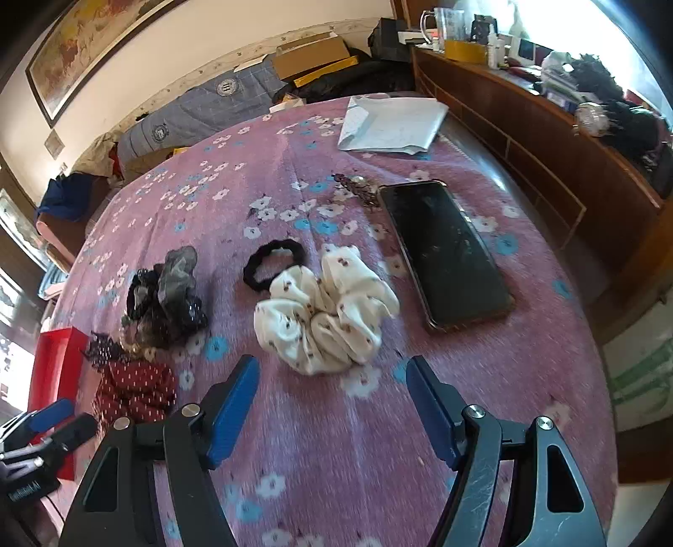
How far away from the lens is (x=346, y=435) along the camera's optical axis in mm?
150

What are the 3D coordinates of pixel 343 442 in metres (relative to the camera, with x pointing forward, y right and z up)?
(0.147, 0.007, -0.099)

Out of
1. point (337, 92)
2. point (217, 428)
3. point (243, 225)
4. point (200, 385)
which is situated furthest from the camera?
point (337, 92)

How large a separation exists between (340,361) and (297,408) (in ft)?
0.149

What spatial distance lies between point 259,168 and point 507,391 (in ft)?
1.330

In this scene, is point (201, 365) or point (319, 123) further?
point (319, 123)

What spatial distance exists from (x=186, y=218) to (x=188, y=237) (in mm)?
55

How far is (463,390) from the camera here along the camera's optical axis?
0.486 ft

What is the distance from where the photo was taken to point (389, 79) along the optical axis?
87.5 cm

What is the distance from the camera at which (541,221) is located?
0.194 metres

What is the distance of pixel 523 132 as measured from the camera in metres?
0.290

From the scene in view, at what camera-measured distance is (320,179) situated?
0.297 m

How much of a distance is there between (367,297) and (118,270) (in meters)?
0.409

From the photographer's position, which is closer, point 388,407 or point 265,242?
point 388,407

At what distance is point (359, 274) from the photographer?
0.163m

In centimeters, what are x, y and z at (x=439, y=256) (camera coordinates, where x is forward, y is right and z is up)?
(19.6, 8.7, 2.8)

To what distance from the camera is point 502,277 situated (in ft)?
0.580

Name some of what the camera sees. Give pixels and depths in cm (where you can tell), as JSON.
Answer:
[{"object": "black phone", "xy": [446, 253], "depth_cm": 19.6}, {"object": "thin black hair tie", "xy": [274, 265]}, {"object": "white scrunchie", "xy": [324, 312], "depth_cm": 17.7}]
